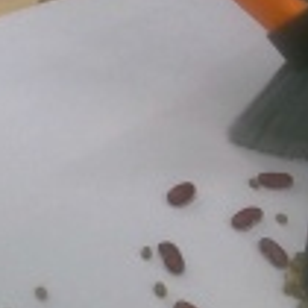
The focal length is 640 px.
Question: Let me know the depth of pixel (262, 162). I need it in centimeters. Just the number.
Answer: 33.7

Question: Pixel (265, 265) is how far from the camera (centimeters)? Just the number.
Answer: 28.3

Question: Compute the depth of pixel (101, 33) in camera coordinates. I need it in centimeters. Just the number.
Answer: 42.7

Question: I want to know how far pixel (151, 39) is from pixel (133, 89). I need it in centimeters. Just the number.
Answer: 6.2

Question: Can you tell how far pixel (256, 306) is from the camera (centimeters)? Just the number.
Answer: 26.5

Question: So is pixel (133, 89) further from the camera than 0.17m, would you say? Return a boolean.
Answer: true

